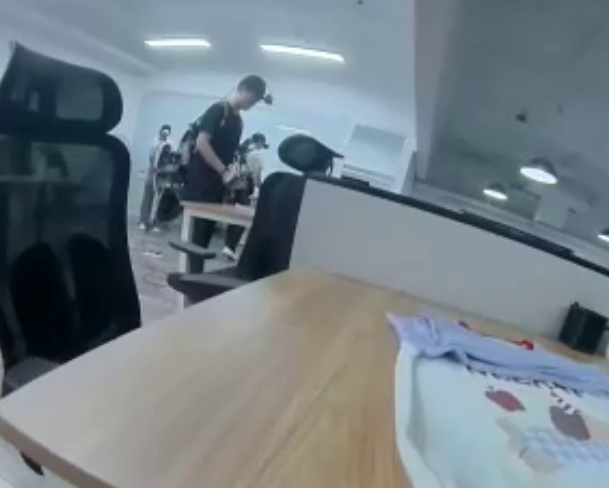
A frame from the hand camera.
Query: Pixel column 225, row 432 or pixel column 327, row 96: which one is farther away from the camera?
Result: pixel column 327, row 96
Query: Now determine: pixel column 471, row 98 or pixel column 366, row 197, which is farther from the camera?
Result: pixel column 471, row 98
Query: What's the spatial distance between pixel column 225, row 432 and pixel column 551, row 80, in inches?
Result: about 203.2 inches
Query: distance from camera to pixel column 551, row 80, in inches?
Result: about 138.4 inches
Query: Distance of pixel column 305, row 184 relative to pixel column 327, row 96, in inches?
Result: about 206.6 inches
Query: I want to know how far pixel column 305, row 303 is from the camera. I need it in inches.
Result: about 24.1 inches
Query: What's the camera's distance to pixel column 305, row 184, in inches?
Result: about 37.7 inches
